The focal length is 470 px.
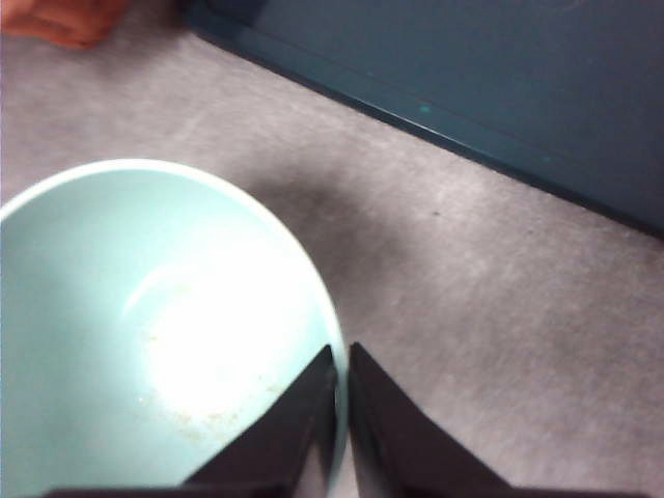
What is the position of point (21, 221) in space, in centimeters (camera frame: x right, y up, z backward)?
(-8.5, 0.7, -12.6)

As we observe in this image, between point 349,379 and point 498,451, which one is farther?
point 498,451

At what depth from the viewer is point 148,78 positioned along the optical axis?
20.7cm

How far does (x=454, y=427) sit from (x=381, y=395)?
84mm

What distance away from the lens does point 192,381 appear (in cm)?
16.8

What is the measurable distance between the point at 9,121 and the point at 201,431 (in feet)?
0.54

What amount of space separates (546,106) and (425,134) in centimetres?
4.5

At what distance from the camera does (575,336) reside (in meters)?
0.16

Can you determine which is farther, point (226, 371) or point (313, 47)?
point (313, 47)

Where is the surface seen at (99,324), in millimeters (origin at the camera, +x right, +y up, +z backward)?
(-82, -26, -161)

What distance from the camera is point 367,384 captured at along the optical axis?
0.320 feet

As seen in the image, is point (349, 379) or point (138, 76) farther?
point (138, 76)

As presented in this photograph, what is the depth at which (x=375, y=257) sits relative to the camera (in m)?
0.18

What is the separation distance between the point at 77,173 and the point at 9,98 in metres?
0.14

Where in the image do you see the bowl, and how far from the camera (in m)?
[157, 343], 0.169 m

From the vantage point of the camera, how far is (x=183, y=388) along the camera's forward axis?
16.8cm

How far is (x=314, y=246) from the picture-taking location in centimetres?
18.2

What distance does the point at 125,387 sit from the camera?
16.5 centimetres
